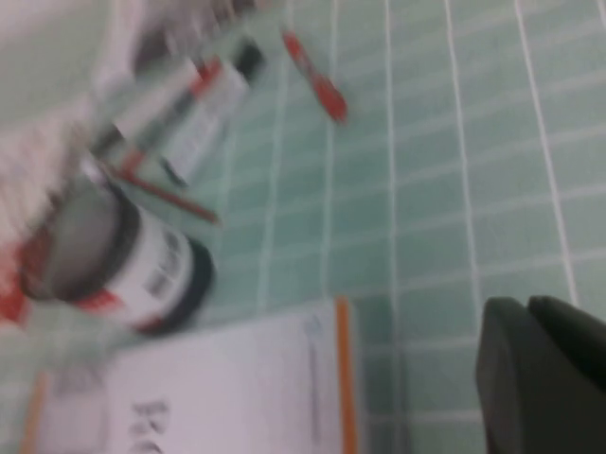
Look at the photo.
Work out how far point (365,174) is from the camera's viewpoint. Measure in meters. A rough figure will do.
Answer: Somewhere near 0.41 meters.
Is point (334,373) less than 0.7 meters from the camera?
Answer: Yes.
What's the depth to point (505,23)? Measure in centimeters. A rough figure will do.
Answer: It's about 41 centimeters away.
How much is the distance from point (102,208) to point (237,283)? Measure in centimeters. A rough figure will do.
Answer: Around 11 centimeters.
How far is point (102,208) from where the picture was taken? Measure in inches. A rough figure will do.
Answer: I'd estimate 15 inches.
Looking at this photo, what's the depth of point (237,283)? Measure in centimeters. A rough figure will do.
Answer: 42 centimeters from the camera.
